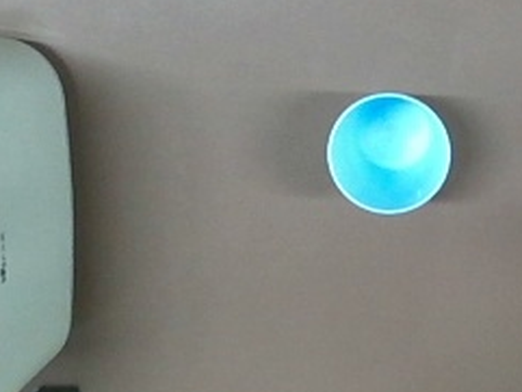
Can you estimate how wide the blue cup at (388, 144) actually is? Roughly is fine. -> 8 centimeters
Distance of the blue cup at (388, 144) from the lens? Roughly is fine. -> 60 centimeters
